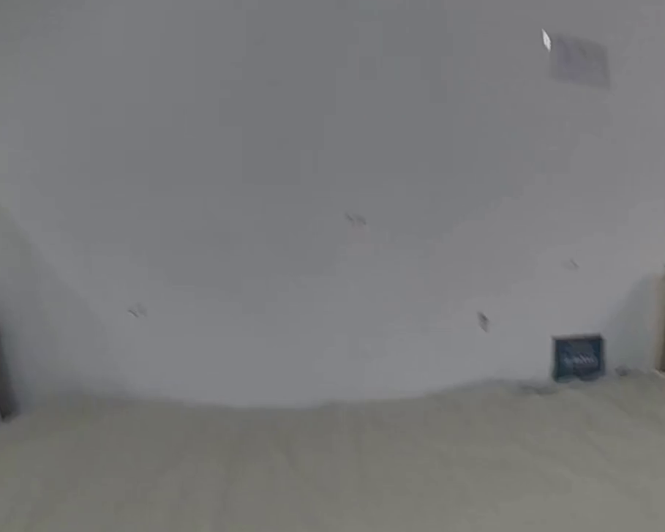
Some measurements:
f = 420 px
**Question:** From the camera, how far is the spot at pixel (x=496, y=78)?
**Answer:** It's about 1.052 m away.

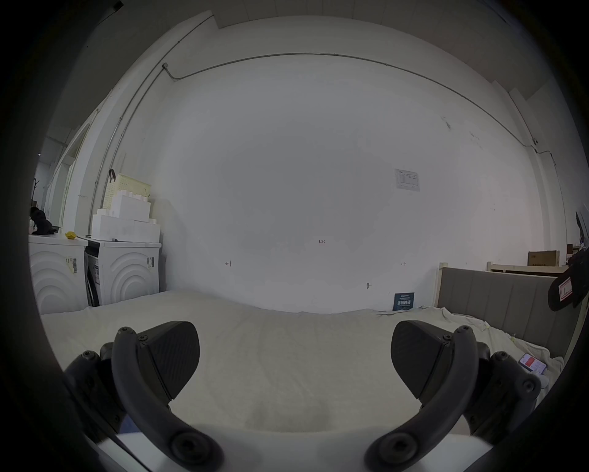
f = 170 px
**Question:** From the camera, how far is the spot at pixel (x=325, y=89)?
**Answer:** It's about 1.233 m away.

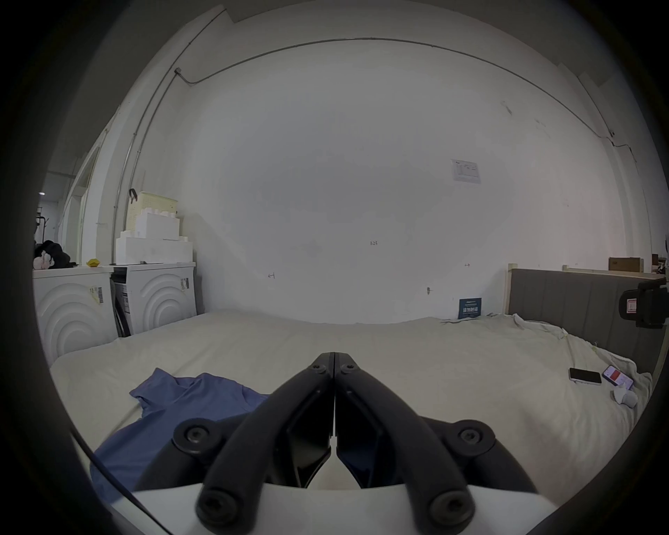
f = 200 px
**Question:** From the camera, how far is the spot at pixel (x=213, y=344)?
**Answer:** It's about 0.674 m away.

